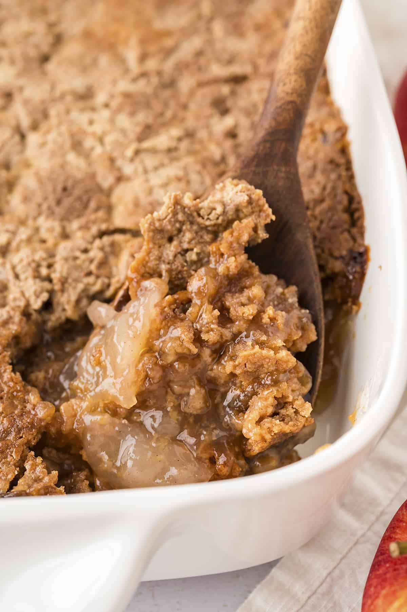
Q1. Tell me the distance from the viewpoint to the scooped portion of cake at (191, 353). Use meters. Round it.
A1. 0.31 m

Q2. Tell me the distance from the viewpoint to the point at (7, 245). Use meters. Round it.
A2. 0.35 m

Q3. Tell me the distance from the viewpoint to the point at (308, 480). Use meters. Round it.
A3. 0.27 m

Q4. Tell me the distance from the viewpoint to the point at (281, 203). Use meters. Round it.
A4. 0.34 m

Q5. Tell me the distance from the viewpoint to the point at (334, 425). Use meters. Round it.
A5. 0.34 m

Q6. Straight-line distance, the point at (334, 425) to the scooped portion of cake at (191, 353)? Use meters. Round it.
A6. 0.07 m

